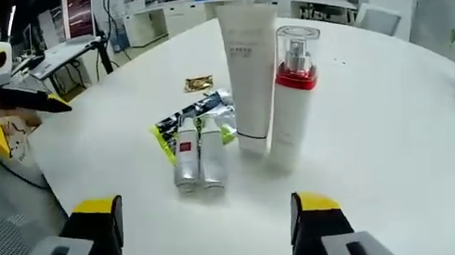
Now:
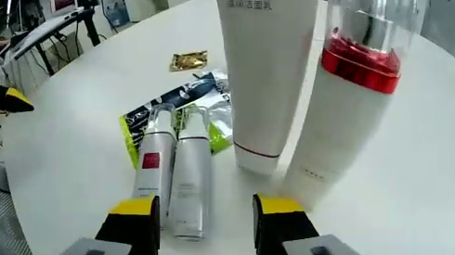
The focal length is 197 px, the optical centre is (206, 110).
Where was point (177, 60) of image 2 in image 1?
[190, 84]
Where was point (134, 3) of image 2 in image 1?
[133, 28]
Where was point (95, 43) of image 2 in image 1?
[108, 68]
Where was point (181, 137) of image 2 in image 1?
[202, 132]
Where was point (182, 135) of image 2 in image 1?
[203, 131]
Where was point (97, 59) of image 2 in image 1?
[116, 84]
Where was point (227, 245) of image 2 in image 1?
[238, 199]
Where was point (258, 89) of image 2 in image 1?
[248, 97]
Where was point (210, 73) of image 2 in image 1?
[216, 92]
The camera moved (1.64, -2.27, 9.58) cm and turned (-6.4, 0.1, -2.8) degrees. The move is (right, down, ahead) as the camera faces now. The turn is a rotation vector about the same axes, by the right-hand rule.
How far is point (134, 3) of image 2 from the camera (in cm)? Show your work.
Same point in image 1: (133, 28)
Lens distortion: too large to triangulate
Depth ≈ 306.9 cm
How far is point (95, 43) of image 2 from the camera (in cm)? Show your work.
Same point in image 1: (108, 68)
Lens distortion: too large to triangulate
Depth ≈ 68.6 cm
